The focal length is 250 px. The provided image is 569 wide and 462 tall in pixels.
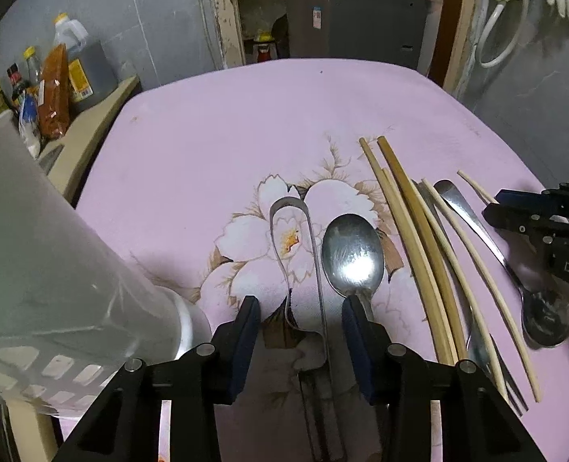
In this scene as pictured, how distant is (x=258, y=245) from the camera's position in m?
0.146

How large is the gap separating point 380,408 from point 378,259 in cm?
7.9

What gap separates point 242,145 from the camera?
0.647 feet

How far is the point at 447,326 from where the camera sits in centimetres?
10.9

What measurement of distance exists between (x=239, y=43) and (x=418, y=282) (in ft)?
1.984

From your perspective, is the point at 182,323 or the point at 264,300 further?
the point at 264,300

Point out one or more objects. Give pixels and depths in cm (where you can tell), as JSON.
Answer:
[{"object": "pink flowered tablecloth", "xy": [281, 121], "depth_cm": 21.2}, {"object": "fork", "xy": [479, 349], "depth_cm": 9.8}, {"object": "steel spoon", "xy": [354, 254], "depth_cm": 12.6}, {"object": "white utensil holder", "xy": [43, 258]}, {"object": "metal peeler", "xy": [317, 319], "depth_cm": 11.9}]

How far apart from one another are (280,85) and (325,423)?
1.008ft

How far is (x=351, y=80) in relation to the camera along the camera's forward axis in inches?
10.18

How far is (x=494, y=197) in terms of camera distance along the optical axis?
0.150 m

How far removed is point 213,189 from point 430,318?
164 mm

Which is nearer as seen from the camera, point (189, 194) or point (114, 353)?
point (114, 353)

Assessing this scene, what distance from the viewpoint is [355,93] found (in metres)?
0.239

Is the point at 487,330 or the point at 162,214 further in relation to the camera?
the point at 162,214

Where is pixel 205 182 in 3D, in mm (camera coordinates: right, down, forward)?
(-60, -37, 179)

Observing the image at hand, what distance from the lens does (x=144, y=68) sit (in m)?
0.415

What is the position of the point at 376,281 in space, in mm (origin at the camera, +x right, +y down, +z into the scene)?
(48, 26, 123)

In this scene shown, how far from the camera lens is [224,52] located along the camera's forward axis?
1.495 ft
